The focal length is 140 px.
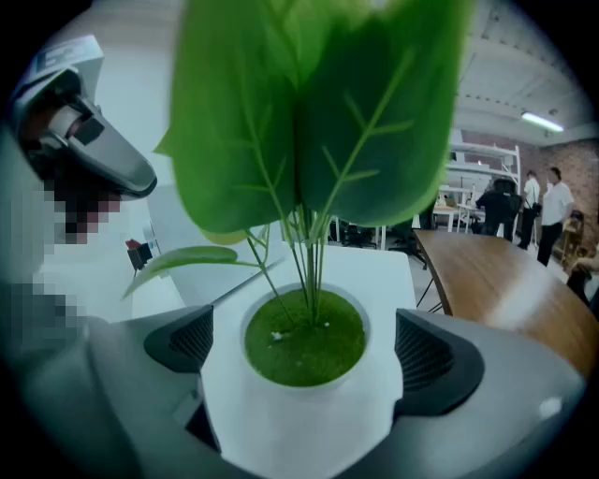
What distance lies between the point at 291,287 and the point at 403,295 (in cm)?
23.9

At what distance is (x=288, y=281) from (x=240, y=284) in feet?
0.415

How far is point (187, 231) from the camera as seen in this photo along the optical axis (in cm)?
21.3

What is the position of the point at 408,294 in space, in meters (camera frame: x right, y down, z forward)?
(0.216, 0.110, 0.232)

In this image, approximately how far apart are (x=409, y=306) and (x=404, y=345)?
0.695 feet

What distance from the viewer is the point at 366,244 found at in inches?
93.90

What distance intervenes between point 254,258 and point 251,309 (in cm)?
12.9

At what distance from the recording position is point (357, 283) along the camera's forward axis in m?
0.302

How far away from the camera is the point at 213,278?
0.852 ft

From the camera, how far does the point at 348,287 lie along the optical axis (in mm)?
293

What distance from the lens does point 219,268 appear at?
0.887 feet

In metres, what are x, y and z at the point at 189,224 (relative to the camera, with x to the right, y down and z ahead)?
(-0.198, -0.027, 0.213)

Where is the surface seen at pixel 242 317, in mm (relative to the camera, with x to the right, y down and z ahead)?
(-109, 148, 235)

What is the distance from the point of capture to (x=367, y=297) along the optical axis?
0.251 meters

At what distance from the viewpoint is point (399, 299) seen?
22.5cm

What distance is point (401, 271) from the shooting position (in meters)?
0.306
